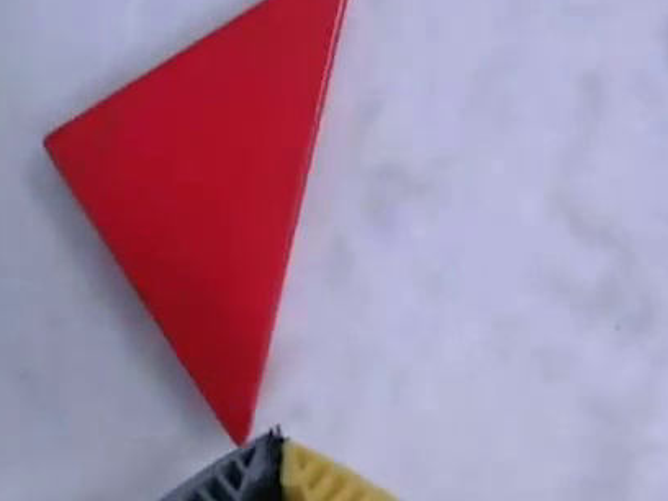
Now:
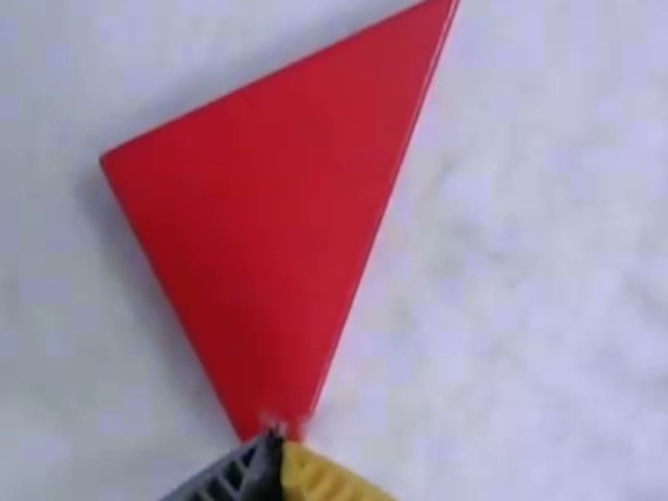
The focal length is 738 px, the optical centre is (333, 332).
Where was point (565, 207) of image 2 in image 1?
[484, 136]
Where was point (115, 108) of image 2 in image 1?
[53, 91]
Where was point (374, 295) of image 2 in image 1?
[309, 240]
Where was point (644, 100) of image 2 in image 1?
[548, 26]
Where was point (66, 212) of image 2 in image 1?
[16, 191]
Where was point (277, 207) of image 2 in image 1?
[203, 160]
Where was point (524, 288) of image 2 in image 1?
[453, 219]
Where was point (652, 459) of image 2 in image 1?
[599, 374]
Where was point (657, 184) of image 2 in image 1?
[570, 104]
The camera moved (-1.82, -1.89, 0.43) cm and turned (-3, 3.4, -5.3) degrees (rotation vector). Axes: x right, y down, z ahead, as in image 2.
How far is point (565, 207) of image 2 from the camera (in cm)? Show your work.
In image 1: (484, 136)
Lens distortion: small
Without the rotation = (484, 136) rotated by (3, -3.4, 5.3) degrees = (460, 109)
Parallax in x = 460 - 565 = -105 px
Pixels from centre = 460 - 333 = 127 px
Depth = (focal length × move right - pixels from centre × move ahead) / parallax = (738 × (-1.82) - 127 × 0.43) / (-105) = (-1343.16 - 54.61) / (-105) = -1397.77 / (-105) = 13.3 cm
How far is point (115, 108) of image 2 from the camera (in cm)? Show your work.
In image 1: (53, 91)
Lens distortion: small
Without the rotation = (53, 91) rotated by (3, -3.4, 5.3) degrees = (22, 13)
Parallax in y = 13 - 108 = -95 px
Pixels from centre = 13 - 332 = -319 px
Depth = (focal length × move down - pixels from centre × move ahead) / parallax = (738 × (-1.89) - (-319) × 0.43) / (-95) = (-1394.82 - (-137.17)) / (-95) = -1257.65 / (-95) = 13.2 cm
